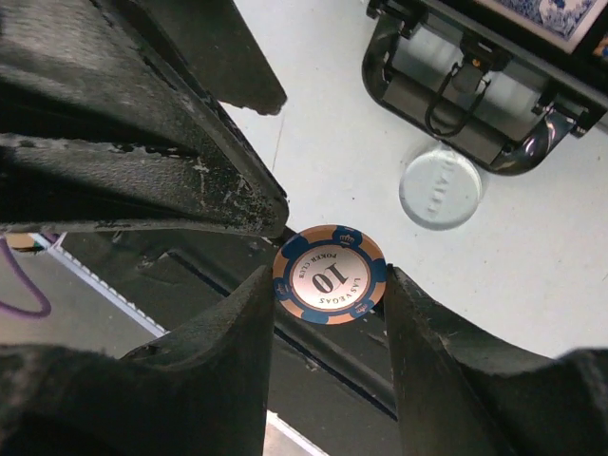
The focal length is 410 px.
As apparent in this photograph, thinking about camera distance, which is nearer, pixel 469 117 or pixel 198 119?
pixel 198 119

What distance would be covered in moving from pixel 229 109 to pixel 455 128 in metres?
0.17

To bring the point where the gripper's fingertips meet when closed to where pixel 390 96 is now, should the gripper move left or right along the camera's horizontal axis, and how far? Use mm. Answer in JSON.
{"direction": "right", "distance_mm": 50}

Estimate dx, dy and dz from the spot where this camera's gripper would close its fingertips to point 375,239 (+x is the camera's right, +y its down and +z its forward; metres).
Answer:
(0.045, -0.009, 0.158)

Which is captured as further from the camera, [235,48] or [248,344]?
[235,48]

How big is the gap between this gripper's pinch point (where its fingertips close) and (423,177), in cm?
16.9

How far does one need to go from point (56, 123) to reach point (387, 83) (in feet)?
0.74

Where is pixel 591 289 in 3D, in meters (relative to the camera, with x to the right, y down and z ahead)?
(0.199, 0.042, 0.268)

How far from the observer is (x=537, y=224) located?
27.4 cm

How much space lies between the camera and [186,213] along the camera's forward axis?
117mm

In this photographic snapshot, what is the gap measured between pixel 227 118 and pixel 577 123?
22.3cm

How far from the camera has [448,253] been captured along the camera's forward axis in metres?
0.29

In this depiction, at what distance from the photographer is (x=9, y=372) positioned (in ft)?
0.12

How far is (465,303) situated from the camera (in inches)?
11.48

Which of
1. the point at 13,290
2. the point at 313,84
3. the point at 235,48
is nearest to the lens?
the point at 235,48

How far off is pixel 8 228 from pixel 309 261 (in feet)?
0.27

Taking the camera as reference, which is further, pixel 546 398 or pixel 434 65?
pixel 434 65

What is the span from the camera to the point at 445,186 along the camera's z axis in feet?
0.94

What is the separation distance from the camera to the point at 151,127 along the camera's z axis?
0.10 m

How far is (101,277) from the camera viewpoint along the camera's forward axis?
0.37 m

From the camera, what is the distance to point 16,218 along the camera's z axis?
0.323 ft

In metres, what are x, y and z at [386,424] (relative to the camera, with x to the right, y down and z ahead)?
(0.064, 0.151, 0.309)

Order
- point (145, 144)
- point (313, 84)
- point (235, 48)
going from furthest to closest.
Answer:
1. point (313, 84)
2. point (235, 48)
3. point (145, 144)

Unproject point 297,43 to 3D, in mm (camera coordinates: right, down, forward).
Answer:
(-4, -141, 312)

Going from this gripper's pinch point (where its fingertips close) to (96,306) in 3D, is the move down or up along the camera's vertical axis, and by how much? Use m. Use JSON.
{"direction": "down", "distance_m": 0.053}

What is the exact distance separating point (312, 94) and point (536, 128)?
15.9 centimetres
